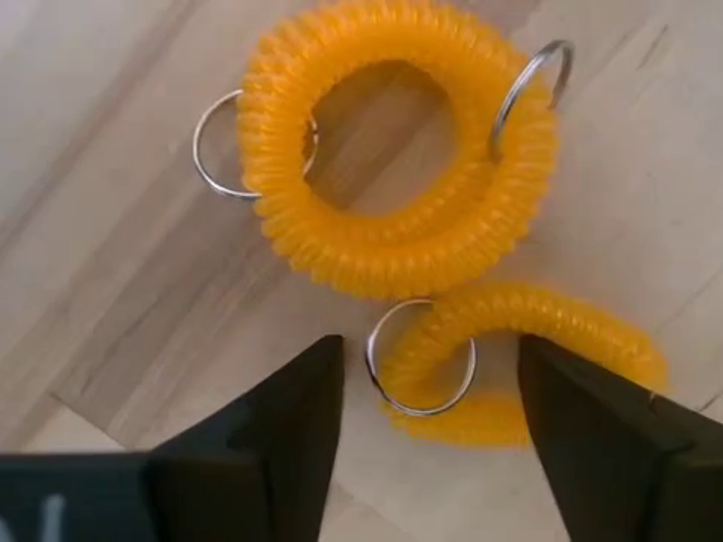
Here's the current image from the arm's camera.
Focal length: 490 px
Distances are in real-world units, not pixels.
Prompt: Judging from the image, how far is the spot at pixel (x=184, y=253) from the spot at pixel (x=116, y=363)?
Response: approximately 2.9 centimetres

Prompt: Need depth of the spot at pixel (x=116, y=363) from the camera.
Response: approximately 10.7 centimetres

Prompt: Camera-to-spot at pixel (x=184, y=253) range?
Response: approximately 10.2 centimetres

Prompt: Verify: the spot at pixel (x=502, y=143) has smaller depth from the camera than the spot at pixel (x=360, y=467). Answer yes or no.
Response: yes

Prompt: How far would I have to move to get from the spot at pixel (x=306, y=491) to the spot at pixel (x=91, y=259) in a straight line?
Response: approximately 6.5 centimetres

